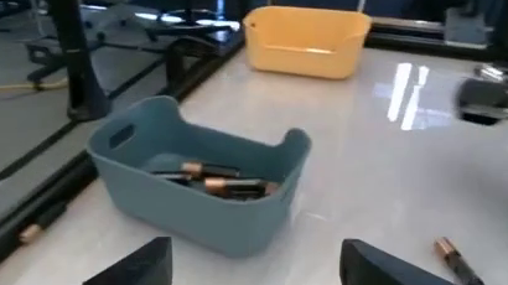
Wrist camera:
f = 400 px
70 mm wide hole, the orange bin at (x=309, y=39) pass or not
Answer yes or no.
No
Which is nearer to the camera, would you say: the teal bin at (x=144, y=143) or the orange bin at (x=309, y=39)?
teal bin
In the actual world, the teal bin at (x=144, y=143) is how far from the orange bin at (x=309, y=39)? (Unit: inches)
13.1
